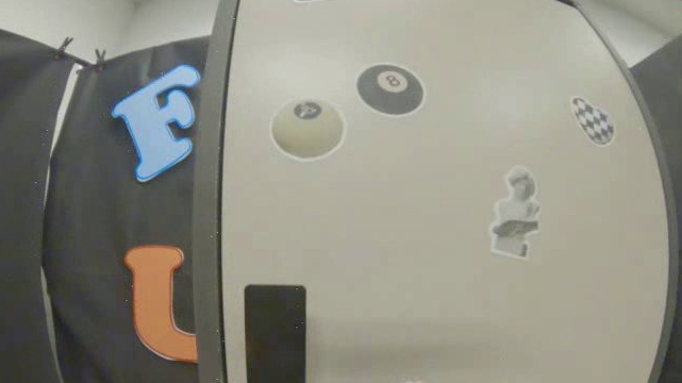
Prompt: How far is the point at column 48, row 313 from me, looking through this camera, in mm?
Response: 777 millimetres

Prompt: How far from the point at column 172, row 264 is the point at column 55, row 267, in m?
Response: 0.461 metres

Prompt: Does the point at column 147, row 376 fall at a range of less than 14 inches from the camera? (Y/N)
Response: N

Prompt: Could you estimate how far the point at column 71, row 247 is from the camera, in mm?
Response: 862 millimetres

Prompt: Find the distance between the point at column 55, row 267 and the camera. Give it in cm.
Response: 83.5 centimetres

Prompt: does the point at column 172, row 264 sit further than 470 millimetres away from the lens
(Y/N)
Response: Y

